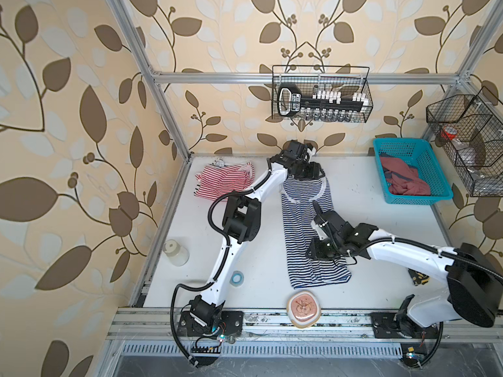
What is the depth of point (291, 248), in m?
0.912
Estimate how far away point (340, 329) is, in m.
0.747
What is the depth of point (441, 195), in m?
0.995
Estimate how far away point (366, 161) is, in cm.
120.8
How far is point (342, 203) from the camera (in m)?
1.049
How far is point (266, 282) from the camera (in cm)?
84.4
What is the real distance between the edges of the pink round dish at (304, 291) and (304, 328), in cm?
10.5
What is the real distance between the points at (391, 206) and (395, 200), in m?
0.040
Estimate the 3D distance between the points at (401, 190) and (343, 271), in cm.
46.2
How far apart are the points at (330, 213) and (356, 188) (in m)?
0.483
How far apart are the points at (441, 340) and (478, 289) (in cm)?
40.8
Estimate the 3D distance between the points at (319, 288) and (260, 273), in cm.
21.4
